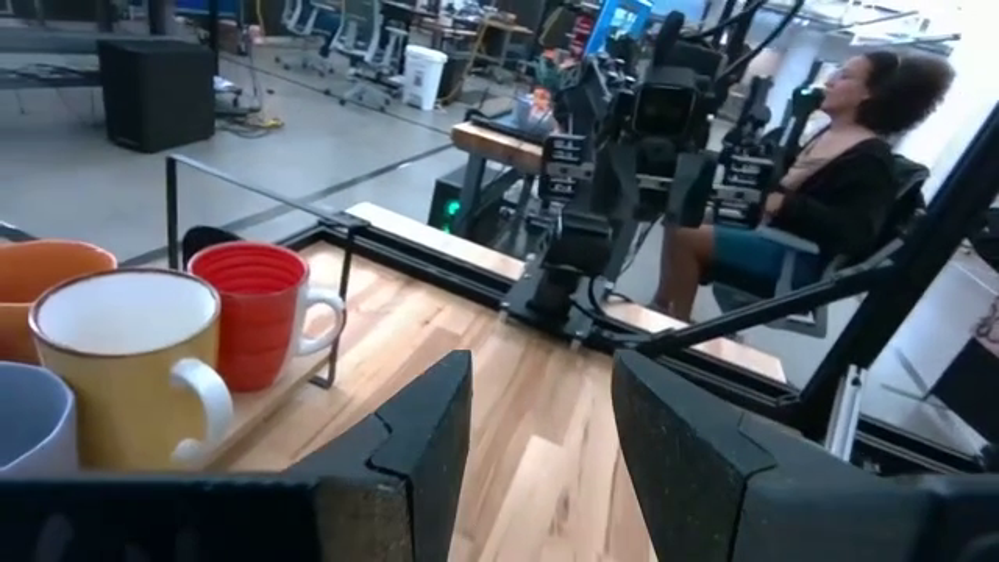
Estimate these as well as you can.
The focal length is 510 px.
Approach-axis distance from fingertips to the red mug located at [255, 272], please. Report lengths in centimeters. A rough figure will do. Tell me briefly. I'd say 31 centimetres.
Give the fingertip-relative position of the white handle located at [192, 375], gripper frame. Report lengths in centimeters. A rough figure will do. Tell me briefly. Estimate: 19 centimetres left, 9 centimetres down and 15 centimetres forward.
Q: lateral offset of the red mug from the end effector's fingertips. Report lengths in centimeters. A rough figure will do. Tell me briefly. 22 centimetres left, roughly.
